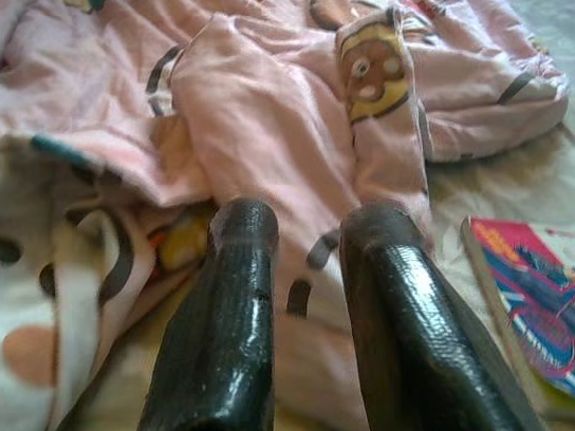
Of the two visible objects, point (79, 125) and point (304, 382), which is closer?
point (304, 382)

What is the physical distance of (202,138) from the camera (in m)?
0.245

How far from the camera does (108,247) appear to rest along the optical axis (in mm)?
217

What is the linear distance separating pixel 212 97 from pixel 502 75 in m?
0.273

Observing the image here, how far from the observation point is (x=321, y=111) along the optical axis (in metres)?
0.272

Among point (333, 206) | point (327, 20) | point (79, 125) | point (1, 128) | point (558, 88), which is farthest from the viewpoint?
point (327, 20)

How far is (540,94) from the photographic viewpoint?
0.391 metres

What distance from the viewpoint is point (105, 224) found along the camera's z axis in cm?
21.9

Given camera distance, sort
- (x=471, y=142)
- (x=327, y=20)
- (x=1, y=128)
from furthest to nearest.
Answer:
(x=327, y=20) → (x=471, y=142) → (x=1, y=128)

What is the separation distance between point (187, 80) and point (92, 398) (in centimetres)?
19.5

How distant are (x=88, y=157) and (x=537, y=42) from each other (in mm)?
588

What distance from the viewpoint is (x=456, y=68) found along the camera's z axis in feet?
1.192

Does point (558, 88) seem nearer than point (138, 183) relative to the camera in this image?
No

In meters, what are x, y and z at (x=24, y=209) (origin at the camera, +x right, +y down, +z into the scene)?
(-0.127, -0.003, 0.199)

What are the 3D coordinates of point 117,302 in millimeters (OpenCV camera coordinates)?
(-87, 44, 214)

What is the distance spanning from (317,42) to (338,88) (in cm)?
5.5

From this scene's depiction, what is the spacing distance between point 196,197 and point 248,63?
0.101 meters

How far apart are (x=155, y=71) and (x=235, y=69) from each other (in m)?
0.172

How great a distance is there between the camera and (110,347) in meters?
0.214

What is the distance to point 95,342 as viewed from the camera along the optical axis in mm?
205

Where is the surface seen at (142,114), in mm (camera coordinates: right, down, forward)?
(-127, -88, 361)

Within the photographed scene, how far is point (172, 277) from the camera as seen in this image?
245 millimetres

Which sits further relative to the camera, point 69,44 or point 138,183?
point 69,44
